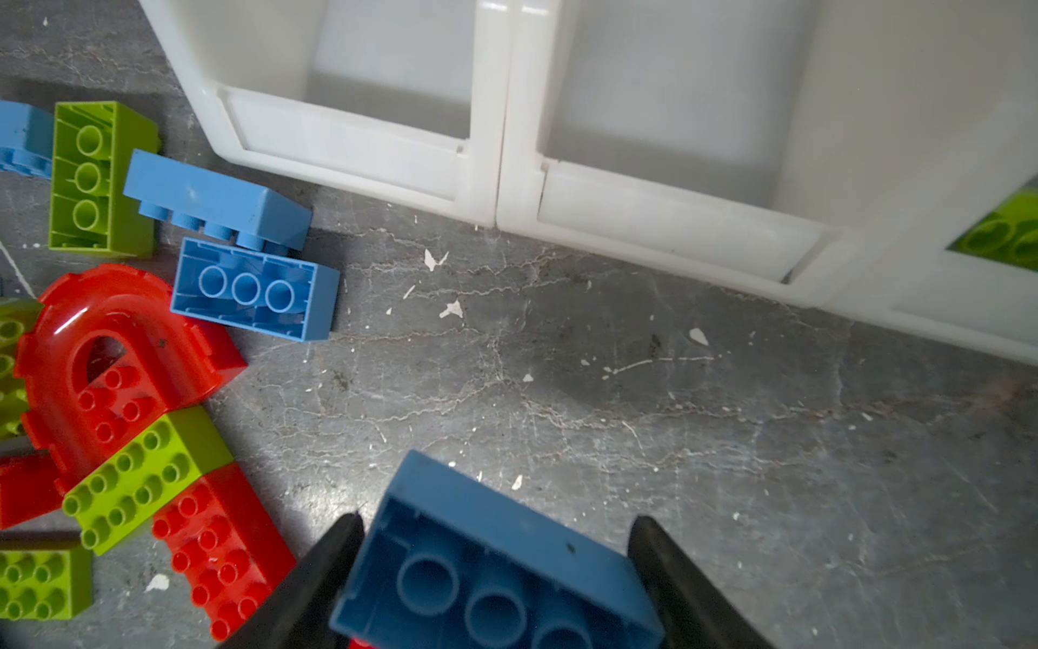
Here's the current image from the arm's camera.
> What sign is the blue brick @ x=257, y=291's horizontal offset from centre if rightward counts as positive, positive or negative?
Negative.
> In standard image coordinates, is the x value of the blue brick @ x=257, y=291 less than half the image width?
Yes.
